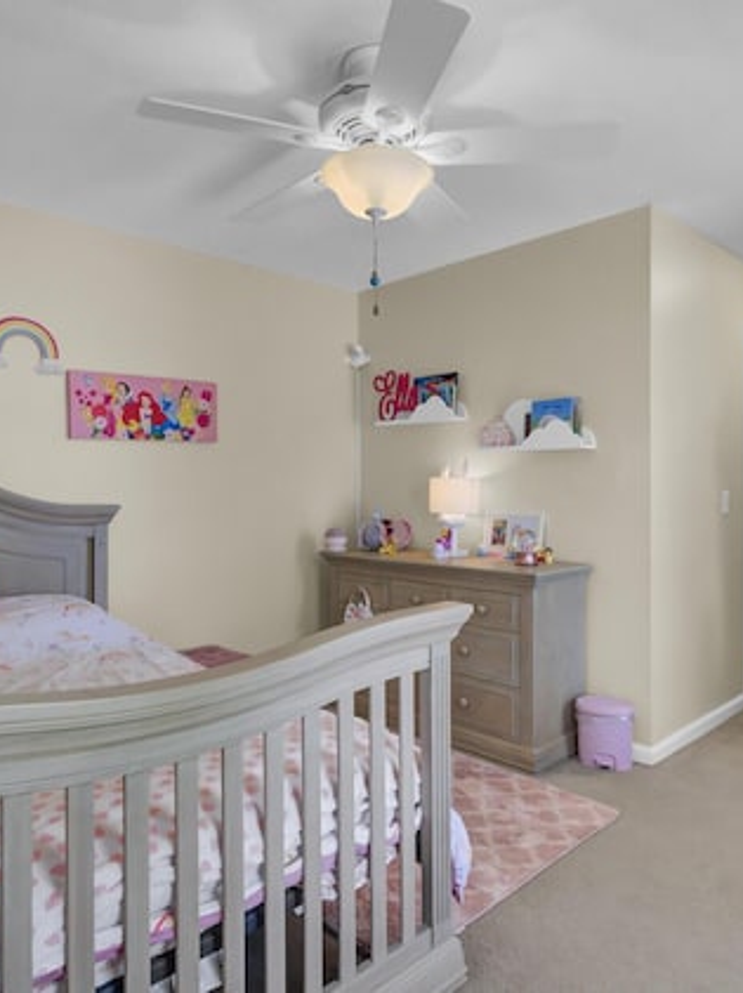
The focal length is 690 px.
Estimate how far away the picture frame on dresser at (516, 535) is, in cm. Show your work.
Edge pixels: (488, 535), (544, 535)
Actual size ≈ 28.2 cm
Size in pixels = 544 - 488 = 56 px
Depth = focal length · actual size / size in pixels = 690 · 28.2 / 56 = 347.5 cm
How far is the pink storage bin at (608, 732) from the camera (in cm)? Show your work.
Edge pixels: (605, 696), (605, 769)
Actual size ≈ 31.5 cm
Size in pixels = 769 - 696 = 73 px
Depth = focal length · actual size / size in pixels = 690 · 31.5 / 73 = 297.7 cm
